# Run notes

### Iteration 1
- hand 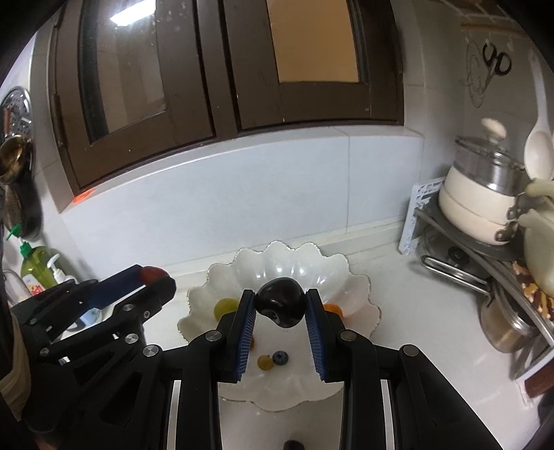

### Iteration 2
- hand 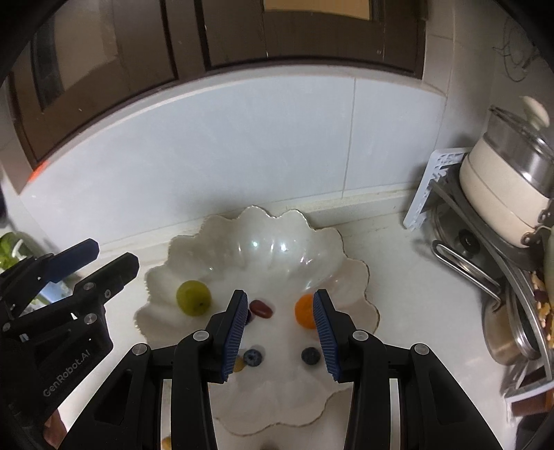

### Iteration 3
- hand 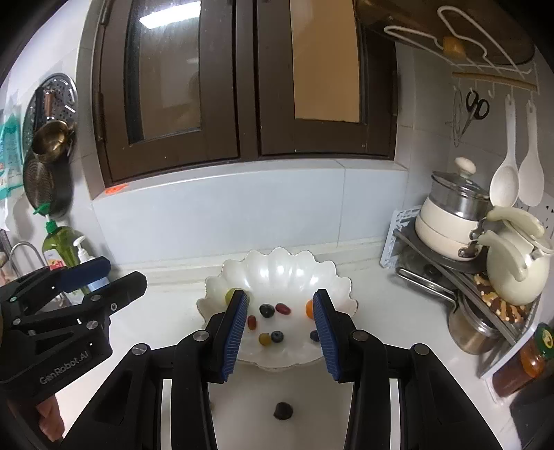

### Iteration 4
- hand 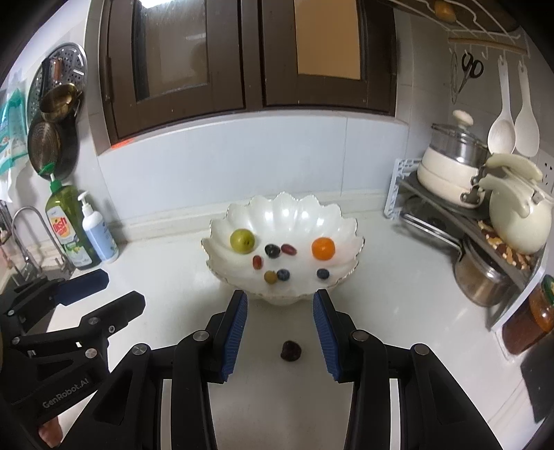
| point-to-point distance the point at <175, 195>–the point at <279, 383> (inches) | 17.2 |
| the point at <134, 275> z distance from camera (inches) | 15.2 |
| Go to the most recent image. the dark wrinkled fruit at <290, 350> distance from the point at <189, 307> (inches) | 7.4 |
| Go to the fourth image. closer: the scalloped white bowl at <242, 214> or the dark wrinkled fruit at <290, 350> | dark wrinkled fruit |
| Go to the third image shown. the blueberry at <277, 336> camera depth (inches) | 13.4 |
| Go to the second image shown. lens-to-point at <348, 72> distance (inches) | 8.0 |
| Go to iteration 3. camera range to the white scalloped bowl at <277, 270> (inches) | 18.7 |
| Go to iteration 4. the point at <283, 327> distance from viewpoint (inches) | 11.8 |
